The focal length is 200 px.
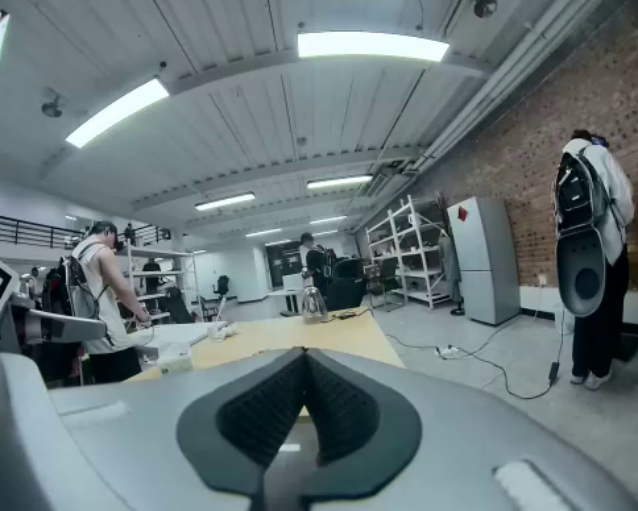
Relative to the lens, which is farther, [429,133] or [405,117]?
[429,133]

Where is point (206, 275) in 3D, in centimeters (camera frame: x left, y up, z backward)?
(307.8, -57.5, -498.0)

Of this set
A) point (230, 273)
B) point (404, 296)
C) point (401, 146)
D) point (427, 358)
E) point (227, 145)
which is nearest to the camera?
point (427, 358)

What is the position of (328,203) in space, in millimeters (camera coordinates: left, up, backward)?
(-246, 1265, -4743)

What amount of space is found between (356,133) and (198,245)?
4753 millimetres

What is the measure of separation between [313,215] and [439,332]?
381.8 cm

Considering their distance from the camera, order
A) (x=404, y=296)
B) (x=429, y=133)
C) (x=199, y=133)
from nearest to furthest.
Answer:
(x=199, y=133) < (x=429, y=133) < (x=404, y=296)

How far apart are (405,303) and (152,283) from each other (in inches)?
202.77

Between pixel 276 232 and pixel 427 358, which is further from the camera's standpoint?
pixel 276 232

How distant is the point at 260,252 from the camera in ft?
16.68

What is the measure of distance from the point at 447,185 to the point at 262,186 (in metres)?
3.36

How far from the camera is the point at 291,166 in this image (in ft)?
9.99

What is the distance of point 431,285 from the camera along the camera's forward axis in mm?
3278

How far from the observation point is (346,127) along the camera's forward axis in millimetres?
2430

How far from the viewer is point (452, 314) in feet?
8.53

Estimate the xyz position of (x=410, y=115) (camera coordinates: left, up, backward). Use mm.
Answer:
(-1282, 1915, -2275)

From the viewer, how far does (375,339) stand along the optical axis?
768mm

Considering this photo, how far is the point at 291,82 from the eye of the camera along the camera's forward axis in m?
1.56

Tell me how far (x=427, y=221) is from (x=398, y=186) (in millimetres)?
1461

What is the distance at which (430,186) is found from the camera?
3.34 metres

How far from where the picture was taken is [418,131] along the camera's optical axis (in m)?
2.66

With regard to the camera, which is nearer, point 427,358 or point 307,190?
point 427,358

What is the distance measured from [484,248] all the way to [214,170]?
3.85 metres
